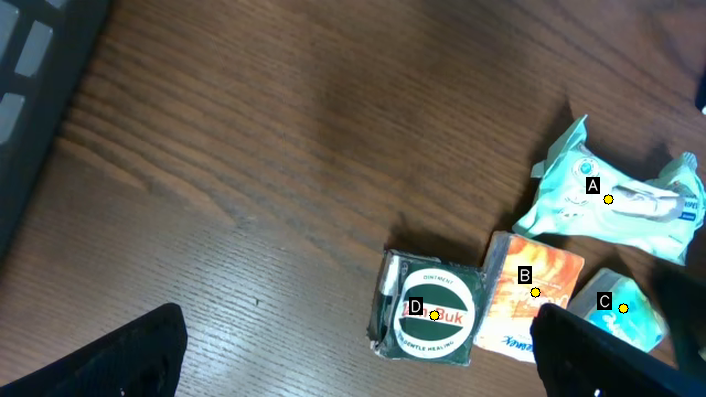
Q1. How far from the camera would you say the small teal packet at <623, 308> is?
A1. 21.9 centimetres

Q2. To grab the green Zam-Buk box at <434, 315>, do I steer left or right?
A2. right

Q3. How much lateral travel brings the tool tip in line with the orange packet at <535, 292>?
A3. 11.2 centimetres right

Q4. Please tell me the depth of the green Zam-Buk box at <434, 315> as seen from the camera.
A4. 21.5 centimetres

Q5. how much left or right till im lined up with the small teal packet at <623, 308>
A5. 16.6 centimetres right

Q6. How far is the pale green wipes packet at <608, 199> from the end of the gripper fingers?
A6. 19.2 centimetres

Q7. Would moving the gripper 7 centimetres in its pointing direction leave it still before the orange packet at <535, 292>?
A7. yes

